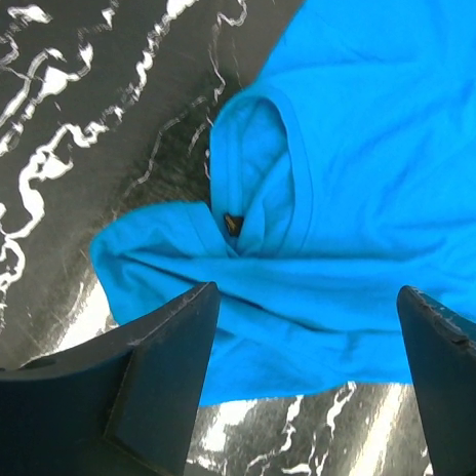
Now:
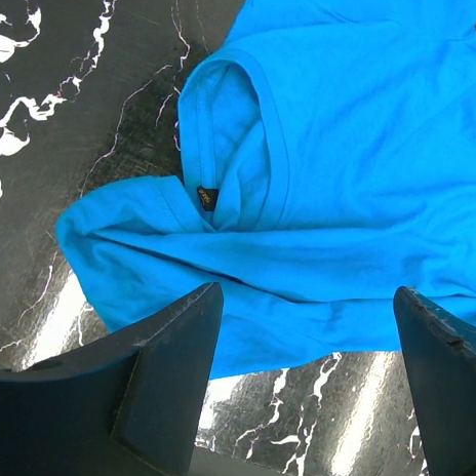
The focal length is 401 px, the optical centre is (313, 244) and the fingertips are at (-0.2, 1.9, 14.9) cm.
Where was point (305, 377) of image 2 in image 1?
[319, 405]
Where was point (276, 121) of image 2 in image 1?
[302, 153]
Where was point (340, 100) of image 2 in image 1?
[364, 135]
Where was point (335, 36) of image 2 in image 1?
[362, 75]
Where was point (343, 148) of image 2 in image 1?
[365, 181]
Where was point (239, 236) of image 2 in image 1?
[261, 262]
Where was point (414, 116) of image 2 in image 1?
[437, 152]
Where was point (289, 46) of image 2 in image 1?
[318, 83]
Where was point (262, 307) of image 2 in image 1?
[280, 333]
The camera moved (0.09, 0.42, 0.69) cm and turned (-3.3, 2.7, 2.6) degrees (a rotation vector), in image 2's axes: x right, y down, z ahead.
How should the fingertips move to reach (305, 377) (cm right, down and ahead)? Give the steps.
Match in image 1: (319, 405)
Lens distortion: small
Corrected for the turn = (319, 405) rotated by (3.3, -2.7, -2.6) degrees = (307, 379)
Parallax in x = 307 - 305 = 2 px, too small to triangulate
Depth by eye ≈ 32.1 cm
Right of the camera = (x - centre x) * depth / focal length = (305 - 313) * 32.1 / 401 = -0.6 cm
Down from the camera = (y - centre y) * depth / focal length = (377 - 244) * 32.1 / 401 = 10.6 cm
From the fingertips = (right, down, depth) - fingertips = (-0.6, 10.6, 32.1) - (-0.2, 1.9, 14.9) = (-0.4, 8.7, 17.2) cm
Would closing now pinch that exact spot? no
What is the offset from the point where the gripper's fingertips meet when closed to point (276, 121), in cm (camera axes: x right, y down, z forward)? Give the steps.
Match in image 1: (302, 153)
Lens distortion: small
Corrected for the turn = (302, 153) rotated by (3.3, -2.7, -2.6) degrees = (278, 129)
Parallax in y = 129 - 121 = 8 px, too small to triangulate
Depth by eye ≈ 30.4 cm
Right of the camera = (x - centre x) * depth / focal length = (276 - 313) * 30.4 / 401 = -2.8 cm
Down from the camera = (y - centre y) * depth / focal length = (121 - 244) * 30.4 / 401 = -9.3 cm
From the fingertips = (right, down, depth) - fingertips = (-2.8, -9.3, 30.4) - (-0.2, 1.9, 14.9) = (-2.6, -11.2, 15.5) cm
Would closing now pinch that exact spot? no
